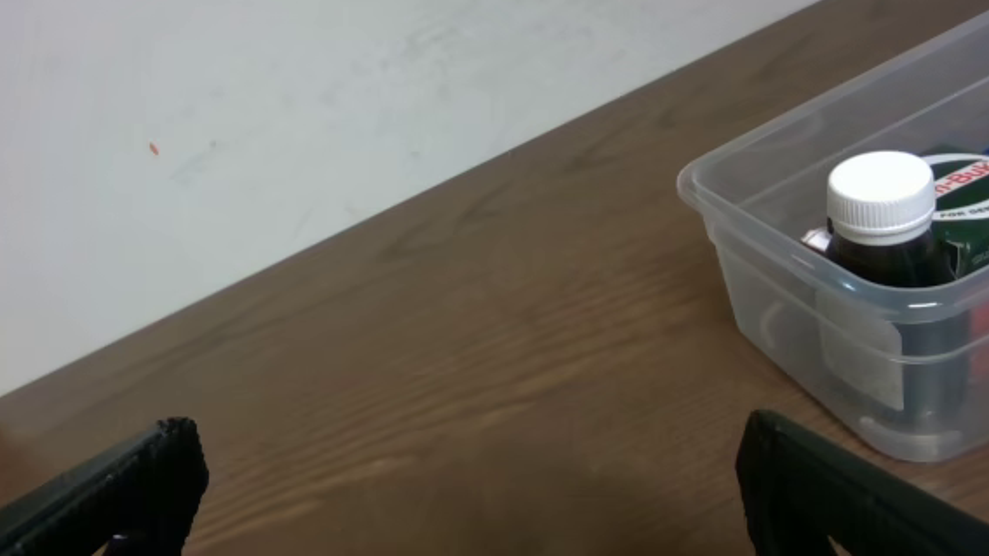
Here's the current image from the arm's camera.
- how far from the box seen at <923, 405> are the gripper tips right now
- Approximately 20.6 centimetres
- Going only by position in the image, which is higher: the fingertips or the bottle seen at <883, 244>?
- The bottle seen at <883, 244>
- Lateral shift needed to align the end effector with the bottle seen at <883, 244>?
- Right: 15.0 centimetres
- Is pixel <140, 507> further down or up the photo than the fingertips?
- Down
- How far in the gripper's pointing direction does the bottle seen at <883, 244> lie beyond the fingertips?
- Approximately 10.6 centimetres
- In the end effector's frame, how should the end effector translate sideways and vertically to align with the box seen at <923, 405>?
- Right: 17.2 centimetres and down: 7.1 centimetres
